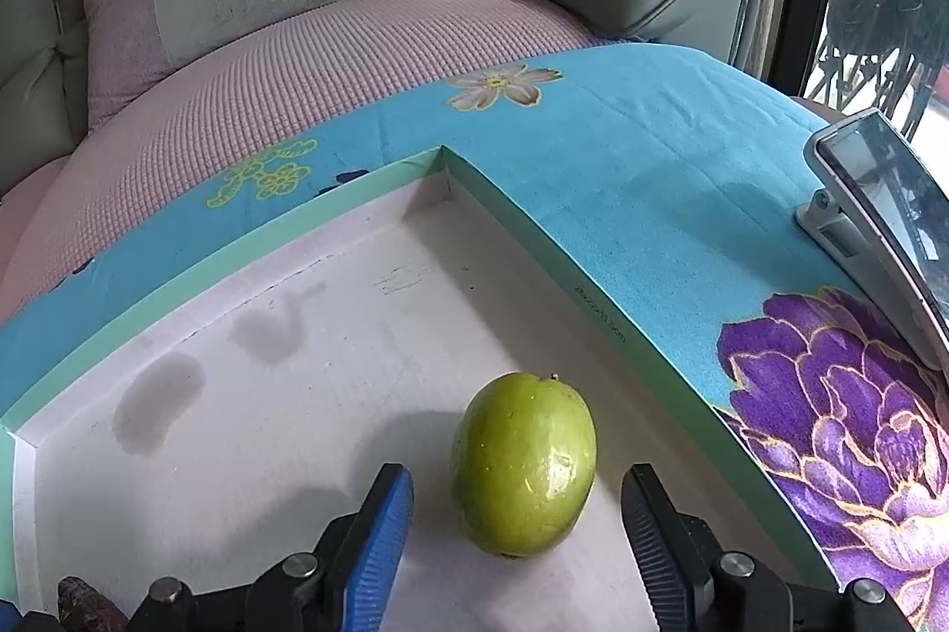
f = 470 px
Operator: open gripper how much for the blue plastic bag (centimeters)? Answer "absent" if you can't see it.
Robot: absent
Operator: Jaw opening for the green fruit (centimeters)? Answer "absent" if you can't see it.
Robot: About 3.8 cm, judging by the image.
